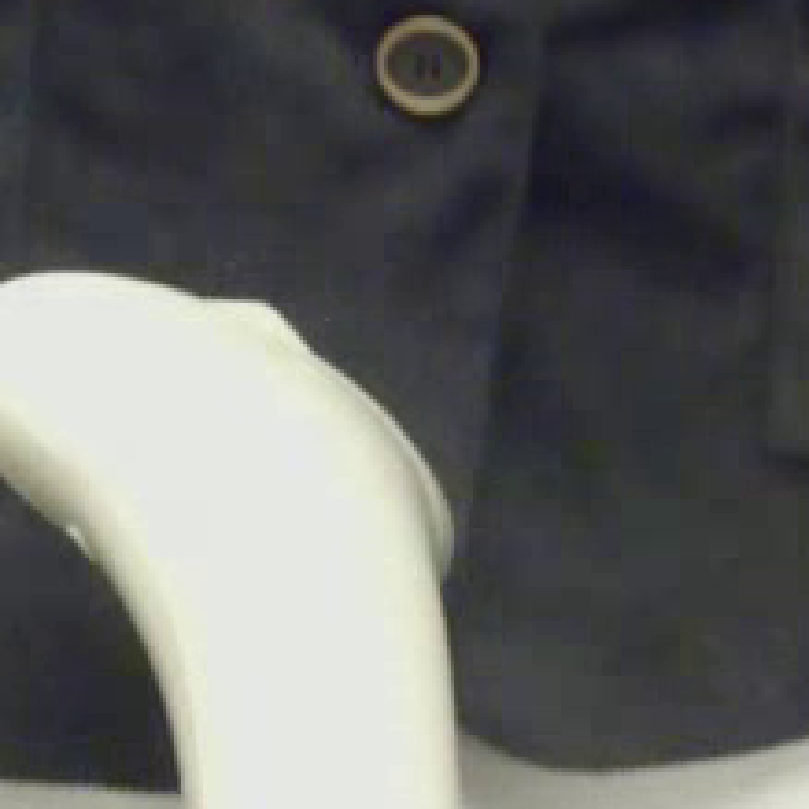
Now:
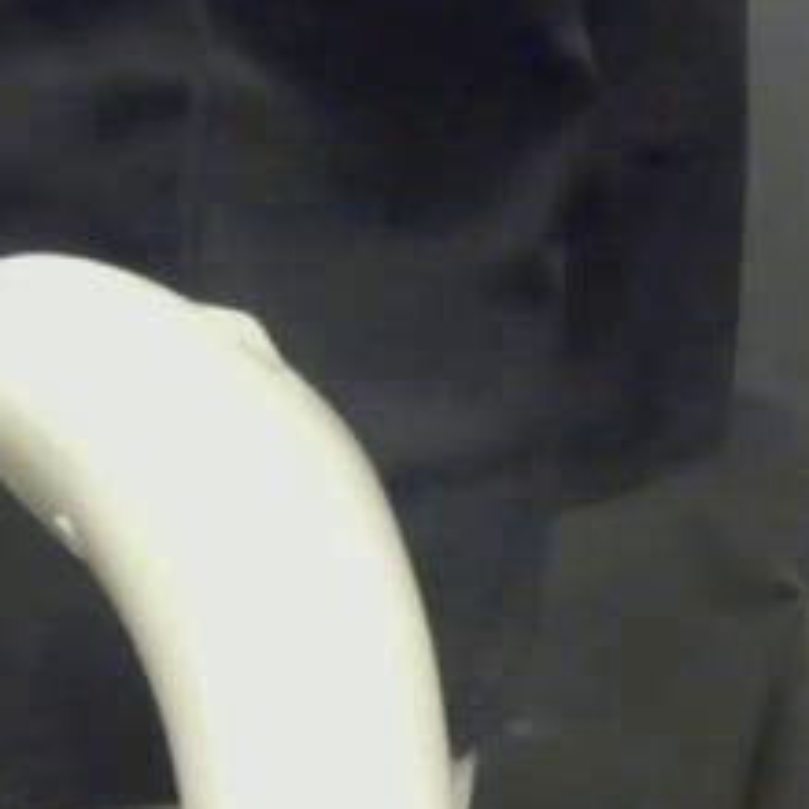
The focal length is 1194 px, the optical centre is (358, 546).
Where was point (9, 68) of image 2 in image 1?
[633, 69]
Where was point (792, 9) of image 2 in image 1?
out of view
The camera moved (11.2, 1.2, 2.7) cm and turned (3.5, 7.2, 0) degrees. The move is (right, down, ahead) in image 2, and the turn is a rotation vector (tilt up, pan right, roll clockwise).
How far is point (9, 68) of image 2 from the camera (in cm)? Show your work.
Same point in image 1: (633, 69)
Lens distortion: too large to triangulate
Depth ~ 24.2 cm
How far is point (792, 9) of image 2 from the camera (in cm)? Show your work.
Same point in image 1: out of view, so can't triangulate
Depth ~ 73.7 cm
